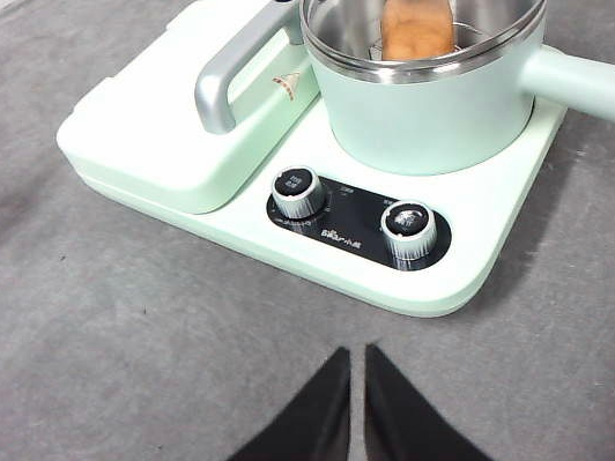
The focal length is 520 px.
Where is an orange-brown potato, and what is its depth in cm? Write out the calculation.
Location: (416, 17)
Opposite edges: (382, 23), (452, 23)
Apparent span = 452 - 382 = 70 px
Actual span: about 4.5 cm
Distance from the camera = focal length * actual span / apparent span = 520 * 4.5 / 70 = 33.4 cm
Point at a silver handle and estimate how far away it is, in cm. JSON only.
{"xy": [280, 15], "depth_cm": 38.3}
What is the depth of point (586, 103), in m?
0.303
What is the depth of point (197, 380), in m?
0.359
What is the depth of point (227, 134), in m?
0.369
